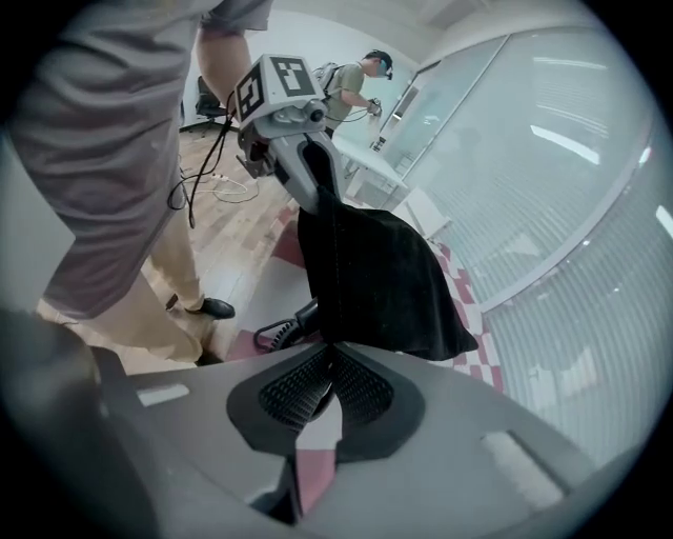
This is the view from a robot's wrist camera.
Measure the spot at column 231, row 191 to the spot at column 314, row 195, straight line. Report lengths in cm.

About 166.1 cm.

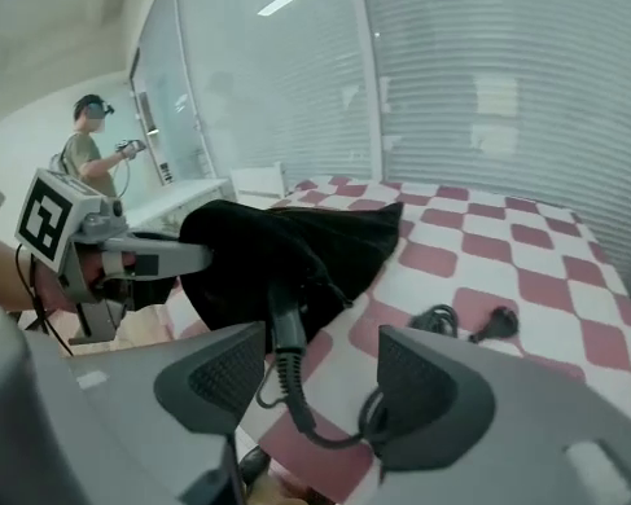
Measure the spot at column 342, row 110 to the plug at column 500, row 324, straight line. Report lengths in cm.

About 61.0 cm.

